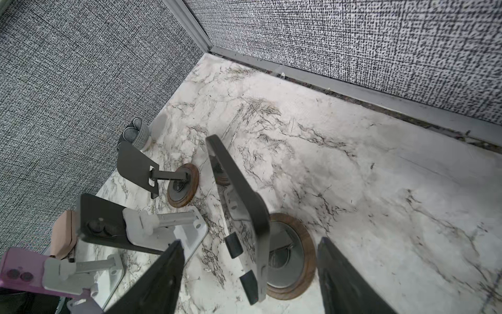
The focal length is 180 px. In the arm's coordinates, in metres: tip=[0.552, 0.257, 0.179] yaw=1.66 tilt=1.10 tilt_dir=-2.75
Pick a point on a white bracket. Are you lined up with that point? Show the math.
White bracket: pixel (65, 274)
Going straight down, the gripper lands at: (305, 258)
Gap right in the picture ~ -0.414 m
Gap up in the picture ~ -0.020 m
Picture right, in the arm's axes = (cos(yaw), sin(yaw)) = (cos(1.66), sin(1.66)) = (-0.089, 0.996)
Picture up, in the arm's axes = (-sin(yaw), cos(yaw)) = (-0.996, -0.089)
Move = gap right * picture right + gap up * picture up = -0.414 * (-0.089, 0.996) + (-0.020) * (-0.996, -0.089) = (0.057, -0.411) m
Goal = tip + move = (0.552, 0.257) + (0.057, -0.411) = (0.609, -0.154) m
Distance to move = sqrt(0.057**2 + (-0.411)**2) = 0.415 m
Lined up (within 0.02 m)? 0.415 >= 0.02, so no
